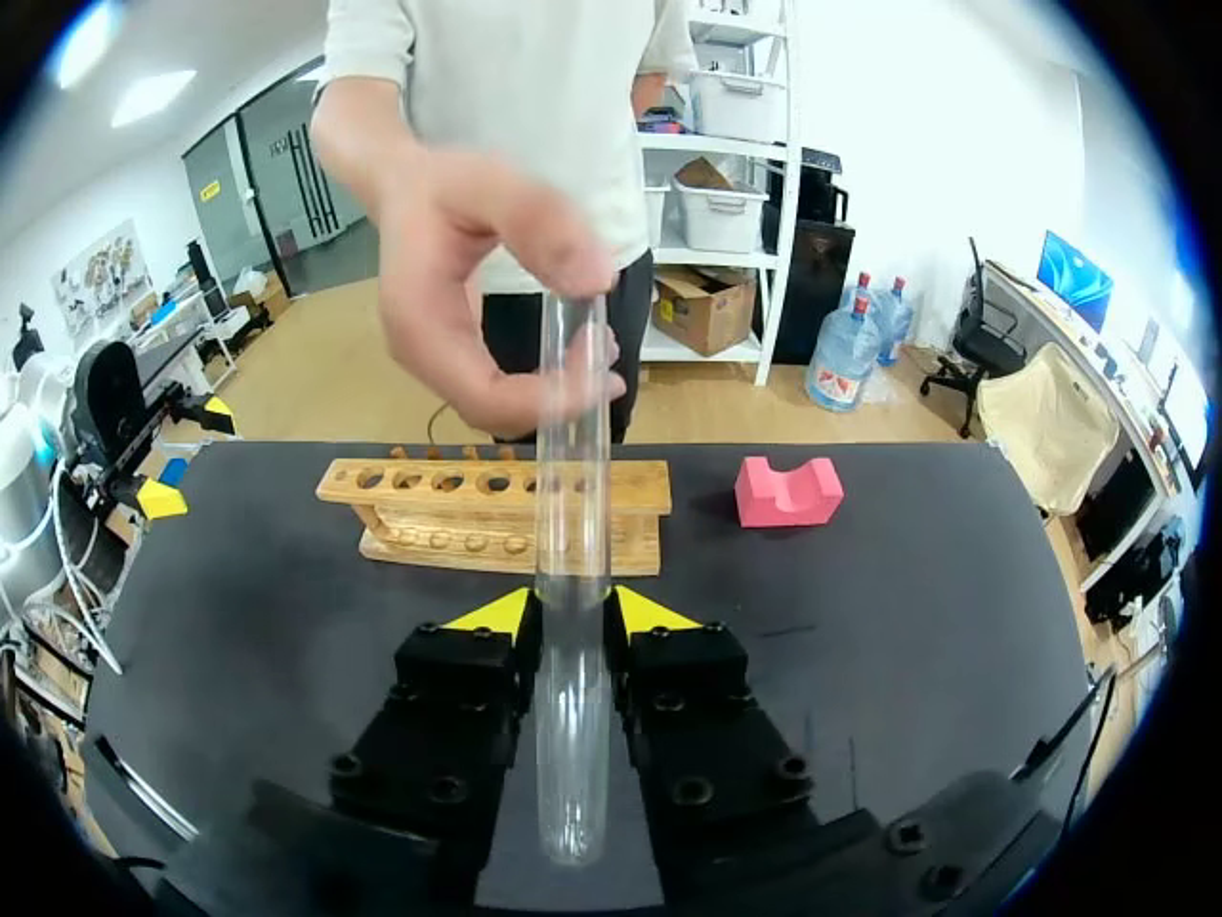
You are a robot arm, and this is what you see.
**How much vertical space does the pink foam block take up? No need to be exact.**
0.04 m.

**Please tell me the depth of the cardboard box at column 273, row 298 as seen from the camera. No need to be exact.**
2.74 m.

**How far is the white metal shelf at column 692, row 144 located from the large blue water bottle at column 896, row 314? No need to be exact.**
1.30 m.

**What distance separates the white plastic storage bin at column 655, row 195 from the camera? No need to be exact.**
1.09 m.

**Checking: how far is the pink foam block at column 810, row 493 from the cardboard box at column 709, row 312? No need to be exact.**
1.22 m.

